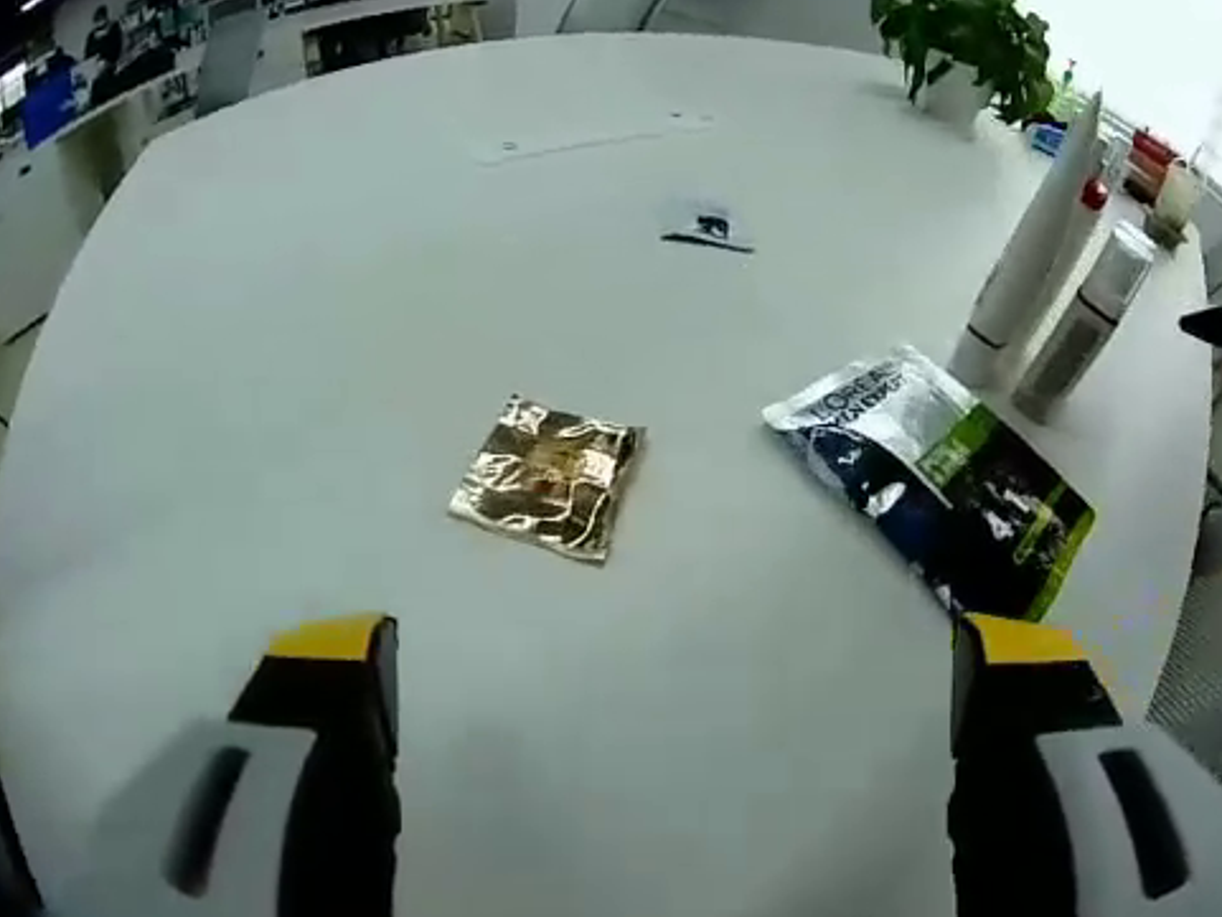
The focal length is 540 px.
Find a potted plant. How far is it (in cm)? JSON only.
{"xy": [966, 49], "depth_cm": 68.3}
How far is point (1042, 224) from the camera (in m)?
0.21
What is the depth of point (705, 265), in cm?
32.9
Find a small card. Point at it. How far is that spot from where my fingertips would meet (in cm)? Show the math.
Where the fingertips would meet: pixel (665, 590), depth ≈ 12.4 cm
Small card: pixel (697, 222), depth ≈ 36.6 cm
Ahead = object depth − fingertip depth = 36.6 − 12.4 = 24.2 cm
Right of the fingertips ≈ 1.7 cm
Down from the fingertips ≈ -16.4 cm
Distance = √(ahead² + right² + down²) = √(24.2² + 1.7² + (-16.4)²) = 29.3 cm
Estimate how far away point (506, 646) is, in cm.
15.9
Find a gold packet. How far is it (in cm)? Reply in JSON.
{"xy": [544, 476], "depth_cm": 20.9}
